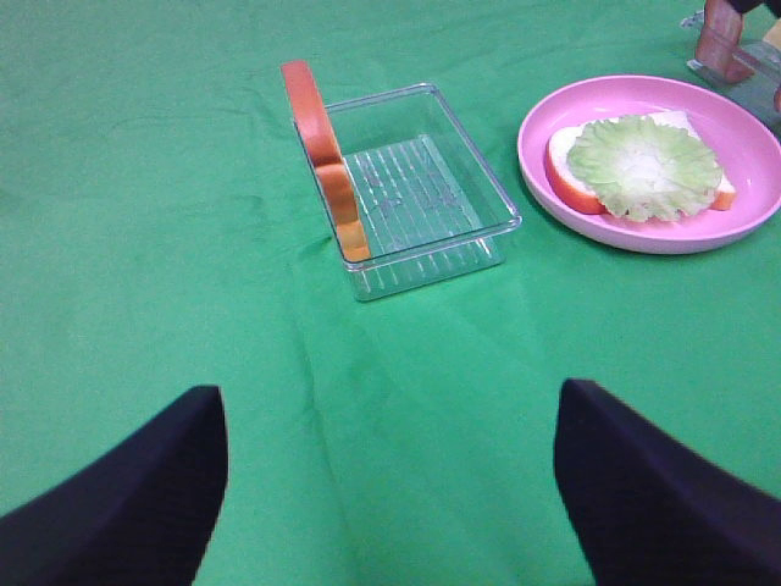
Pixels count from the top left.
Prompt: Ignoring left-right and up-down, how far ahead of the fingers along the approach axis is the bread slice located at column 574, row 192?
Response: 0.369 m

Prompt: What's the left-right separation from the fingertips to the bread slice located at column 574, row 192?
Response: Right: 0.154 m

